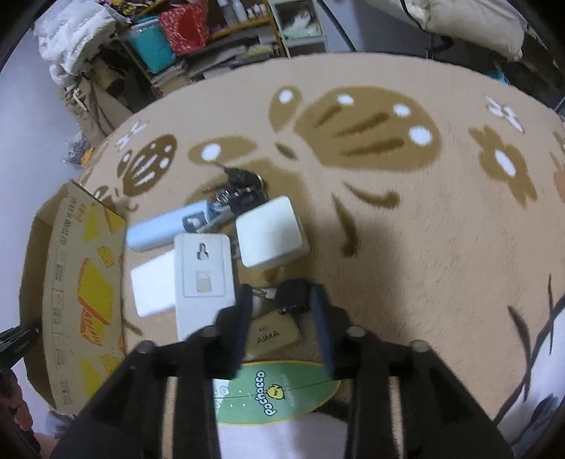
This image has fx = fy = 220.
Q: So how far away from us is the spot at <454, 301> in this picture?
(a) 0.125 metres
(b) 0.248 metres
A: (a) 0.125 metres
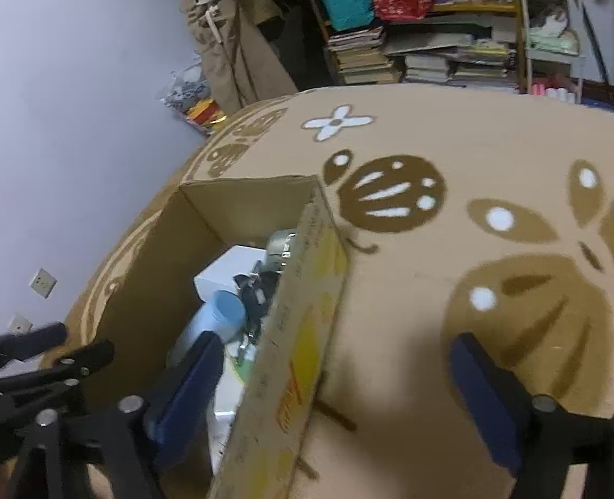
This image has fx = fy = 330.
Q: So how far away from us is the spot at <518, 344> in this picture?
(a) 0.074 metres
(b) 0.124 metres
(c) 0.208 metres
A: (c) 0.208 metres
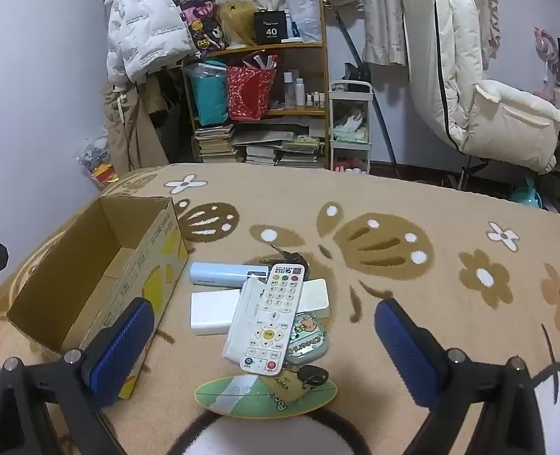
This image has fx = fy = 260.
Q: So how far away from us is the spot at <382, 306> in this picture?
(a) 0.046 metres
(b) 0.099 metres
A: (b) 0.099 metres
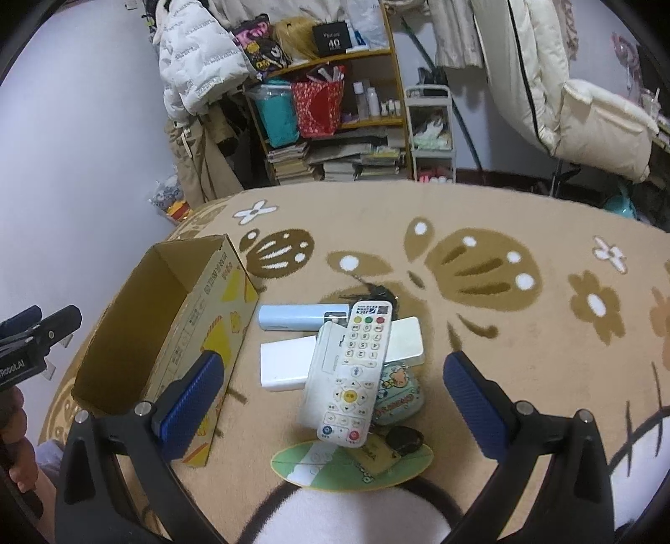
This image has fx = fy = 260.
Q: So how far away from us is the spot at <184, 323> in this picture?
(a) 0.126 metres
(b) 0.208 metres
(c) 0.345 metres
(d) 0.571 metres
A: (b) 0.208 metres
